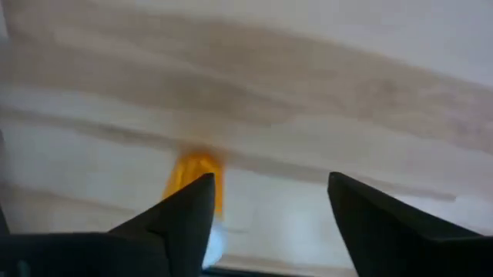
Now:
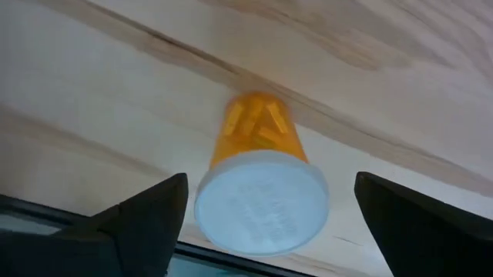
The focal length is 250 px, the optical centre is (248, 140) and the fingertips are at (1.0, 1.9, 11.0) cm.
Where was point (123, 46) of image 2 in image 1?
[92, 138]
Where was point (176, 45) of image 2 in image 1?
[130, 133]
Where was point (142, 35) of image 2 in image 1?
[102, 130]
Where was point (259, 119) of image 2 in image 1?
[195, 172]
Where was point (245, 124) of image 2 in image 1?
[187, 177]
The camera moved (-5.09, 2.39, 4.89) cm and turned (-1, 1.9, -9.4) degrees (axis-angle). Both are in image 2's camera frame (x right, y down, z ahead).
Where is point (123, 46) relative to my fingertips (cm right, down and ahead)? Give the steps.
Match in image 1: (92, 138)
Lens distortion: small
With the camera's turn undone = (92, 138) rotated by (1, -1.9, 9.4) degrees = (83, 107)
Shift in y = 107 - 46 = 61 px
Pixels from centre = 107 - 140 = -33 px
Depth = (focal length * move down - pixels from centre * move ahead) / shift = (250 * 2.39 - (-33) * 4.89) / 61 = (597.5 - (-161.37)) / 61 = 758.87 / 61 = 12.4 cm
Right of the camera = (x - centre x) * depth / focal length = (123 - 248) * 12.4 / 250 = -6.2 cm
Down from the camera = (y - centre y) * depth / focal length = (46 - 140) * 12.4 / 250 = -4.7 cm
Offset = (right, down, depth) - fingertips = (-6.2, -4.7, 12.4) - (1.0, 1.9, 11.0) = (-7.2, -6.6, 1.4) cm
Between the fingers? no
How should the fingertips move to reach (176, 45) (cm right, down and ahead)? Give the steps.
Match in image 1: (130, 133)
Lens distortion: small
With the camera's turn undone = (130, 133) rotated by (1, -1.9, 9.4) degrees = (123, 108)
Shift in y = 108 - 45 = 63 px
Pixels from centre = 108 - 140 = -32 px
Depth = (focal length * move down - pixels from centre * move ahead) / shift = (250 * 2.39 - (-32) * 4.89) / 63 = (597.5 - (-156.48)) / 63 = 753.98 / 63 = 12.0 cm
Right of the camera = (x - centre x) * depth / focal length = (176 - 248) * 12.0 / 250 = -3.5 cm
Down from the camera = (y - centre y) * depth / focal length = (45 - 140) * 12.0 / 250 = -4.6 cm
Offset = (right, down, depth) - fingertips = (-3.5, -4.6, 12.0) - (1.0, 1.9, 11.0) = (-4.5, -6.5, 1.0) cm
Between the fingers? no
